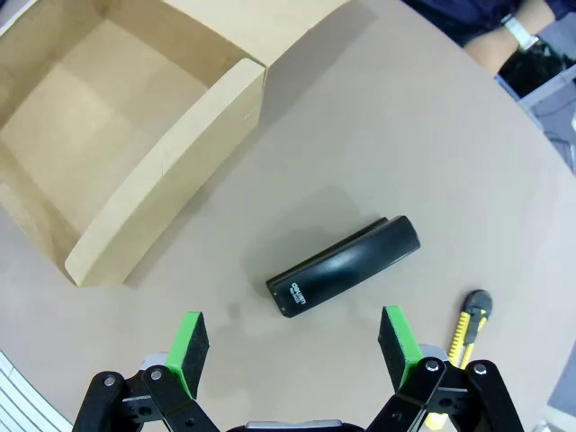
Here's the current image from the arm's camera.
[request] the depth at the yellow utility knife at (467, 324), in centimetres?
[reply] 27.0 centimetres
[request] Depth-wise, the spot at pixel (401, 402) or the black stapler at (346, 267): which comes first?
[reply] the spot at pixel (401, 402)
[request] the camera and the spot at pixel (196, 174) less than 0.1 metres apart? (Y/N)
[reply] N
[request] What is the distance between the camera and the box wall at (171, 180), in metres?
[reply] 0.194 metres
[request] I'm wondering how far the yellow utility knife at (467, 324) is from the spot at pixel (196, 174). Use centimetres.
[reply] 27.6 centimetres
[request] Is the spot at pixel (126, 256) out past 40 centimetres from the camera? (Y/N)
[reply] N
